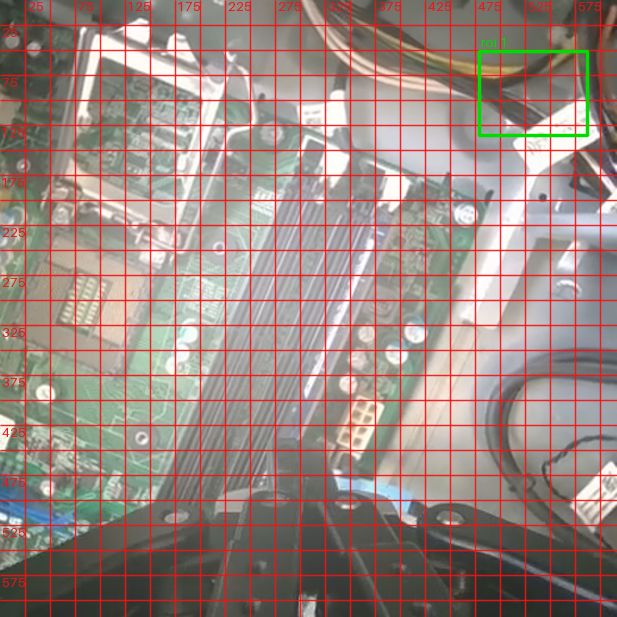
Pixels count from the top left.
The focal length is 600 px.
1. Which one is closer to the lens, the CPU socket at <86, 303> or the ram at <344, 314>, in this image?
ram
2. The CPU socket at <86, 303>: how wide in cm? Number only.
4.1
